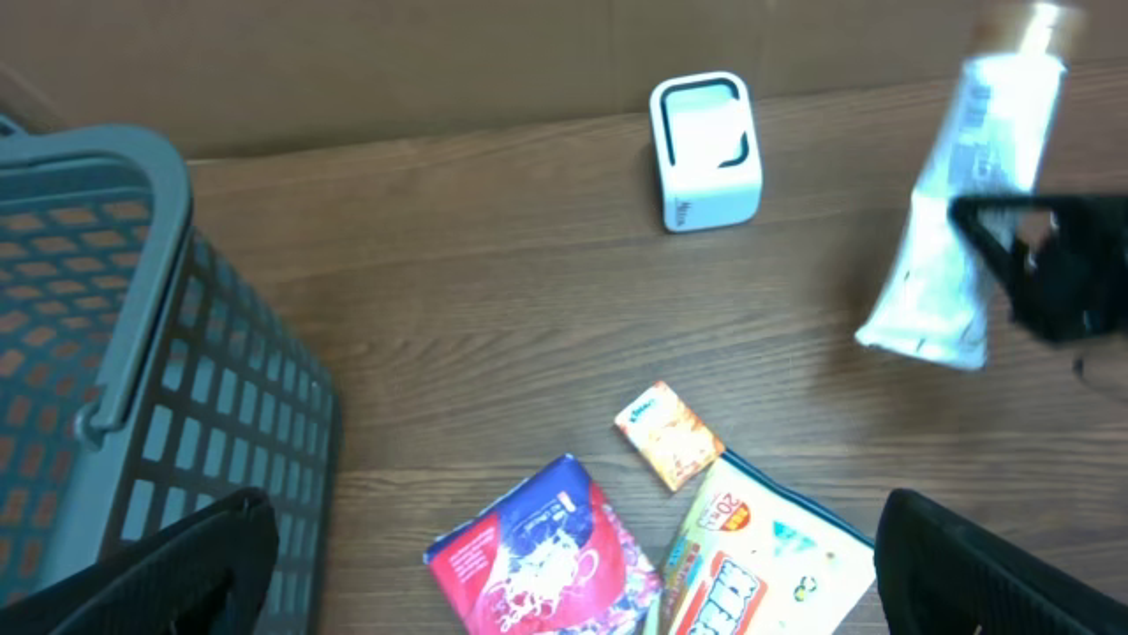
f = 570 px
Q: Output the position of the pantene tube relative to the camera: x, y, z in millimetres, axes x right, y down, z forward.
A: (235, 3, 370)
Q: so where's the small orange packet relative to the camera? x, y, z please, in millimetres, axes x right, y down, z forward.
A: (81, 91, 456)
